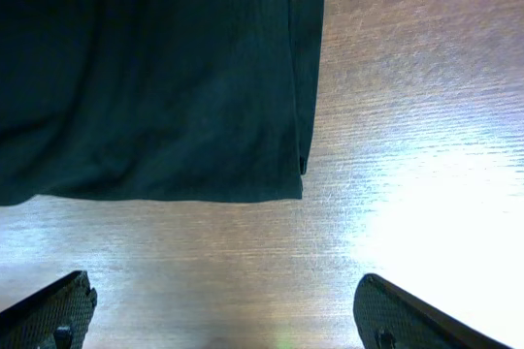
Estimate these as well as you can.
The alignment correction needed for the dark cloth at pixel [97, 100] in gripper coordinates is 9.2cm left and 2.5cm up.
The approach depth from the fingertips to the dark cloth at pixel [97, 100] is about 15.6cm.
